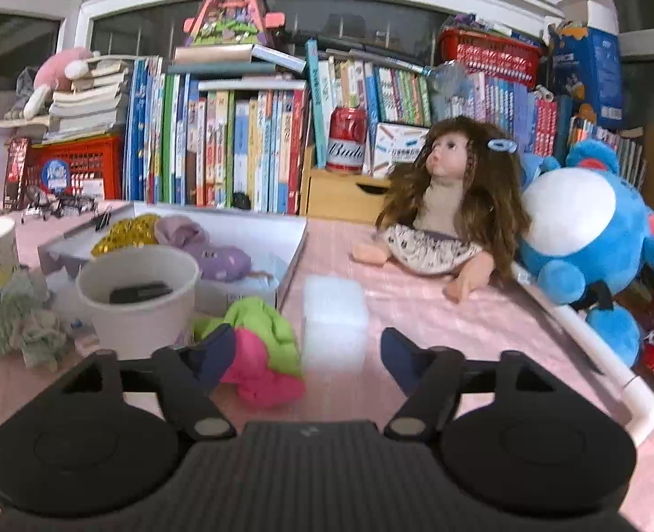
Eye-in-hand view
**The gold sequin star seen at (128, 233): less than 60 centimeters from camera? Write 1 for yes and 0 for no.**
1

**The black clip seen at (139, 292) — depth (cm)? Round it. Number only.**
19

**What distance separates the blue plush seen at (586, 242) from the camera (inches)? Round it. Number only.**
11

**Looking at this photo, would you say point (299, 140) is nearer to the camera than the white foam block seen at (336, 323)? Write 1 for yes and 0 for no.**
0

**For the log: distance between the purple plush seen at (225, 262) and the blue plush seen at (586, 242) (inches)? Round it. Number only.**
15

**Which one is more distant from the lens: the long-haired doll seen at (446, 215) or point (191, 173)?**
point (191, 173)

